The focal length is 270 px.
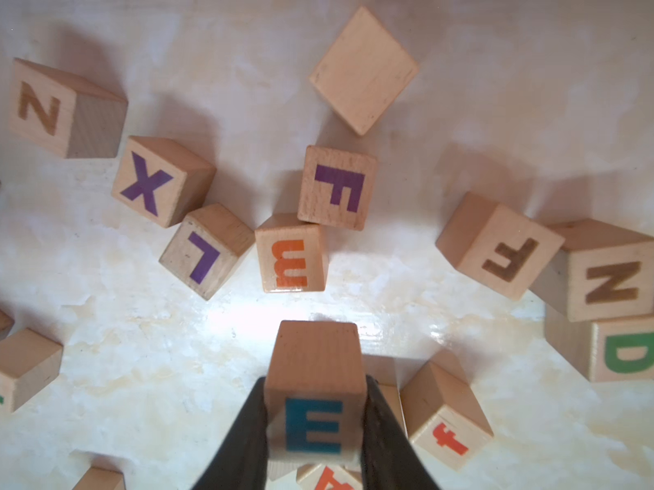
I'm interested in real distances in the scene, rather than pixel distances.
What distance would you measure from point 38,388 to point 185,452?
108 mm

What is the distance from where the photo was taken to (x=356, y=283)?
0.508ft

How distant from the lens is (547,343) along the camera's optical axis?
15.7 centimetres

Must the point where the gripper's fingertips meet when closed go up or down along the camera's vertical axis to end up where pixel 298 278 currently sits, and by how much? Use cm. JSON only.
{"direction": "up", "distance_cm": 3.4}

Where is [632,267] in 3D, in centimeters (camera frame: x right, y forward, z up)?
(11.6, 11.3, -0.8)

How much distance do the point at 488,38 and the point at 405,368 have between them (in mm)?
159

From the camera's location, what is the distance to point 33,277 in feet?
0.554

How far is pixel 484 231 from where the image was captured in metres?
0.112

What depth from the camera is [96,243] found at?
0.159 m

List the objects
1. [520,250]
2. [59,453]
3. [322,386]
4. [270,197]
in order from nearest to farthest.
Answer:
[322,386], [520,250], [270,197], [59,453]

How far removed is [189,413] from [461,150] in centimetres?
22.8

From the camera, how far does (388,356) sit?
16.6 cm

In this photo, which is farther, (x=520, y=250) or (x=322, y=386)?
(x=520, y=250)

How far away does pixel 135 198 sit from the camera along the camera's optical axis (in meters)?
0.119

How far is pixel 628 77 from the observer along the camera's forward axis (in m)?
0.121

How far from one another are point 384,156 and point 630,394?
0.182 meters

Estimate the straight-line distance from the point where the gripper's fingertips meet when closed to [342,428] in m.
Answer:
0.017

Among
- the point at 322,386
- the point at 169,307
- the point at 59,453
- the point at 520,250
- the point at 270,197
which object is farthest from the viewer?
the point at 59,453

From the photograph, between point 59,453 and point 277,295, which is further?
point 59,453

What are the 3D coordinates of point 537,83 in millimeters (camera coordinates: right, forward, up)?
(91, 124, 65)

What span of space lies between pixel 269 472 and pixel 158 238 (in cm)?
14.0

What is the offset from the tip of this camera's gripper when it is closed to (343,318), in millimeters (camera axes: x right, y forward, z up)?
(15, 65, 9)

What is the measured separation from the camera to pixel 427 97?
12.7 cm

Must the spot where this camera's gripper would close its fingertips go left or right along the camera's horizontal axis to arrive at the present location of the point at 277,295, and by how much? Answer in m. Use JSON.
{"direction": "left", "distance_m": 0.024}

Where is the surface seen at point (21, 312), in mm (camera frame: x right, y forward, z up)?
(-211, 177, -43)

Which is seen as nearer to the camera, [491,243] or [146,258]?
[491,243]

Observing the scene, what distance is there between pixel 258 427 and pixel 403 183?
0.371 ft
